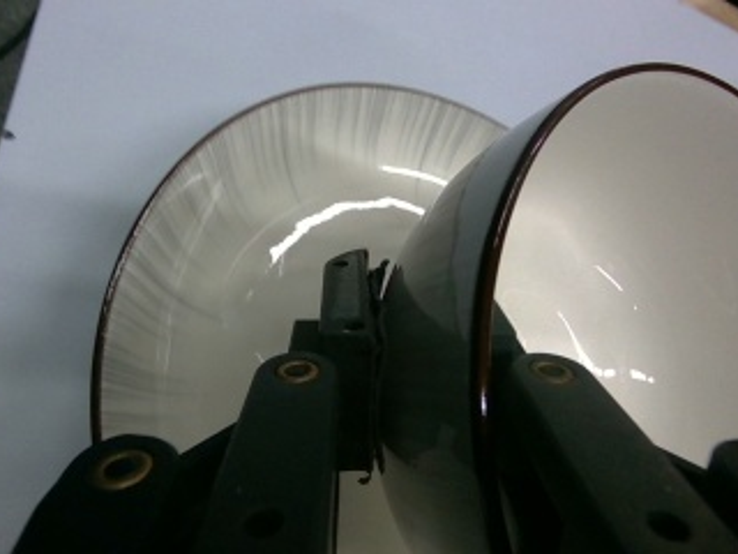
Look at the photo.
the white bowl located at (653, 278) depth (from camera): 17 cm
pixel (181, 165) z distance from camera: 11 cm
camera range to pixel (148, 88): 16 cm
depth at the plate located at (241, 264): 14 cm
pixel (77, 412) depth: 11 cm
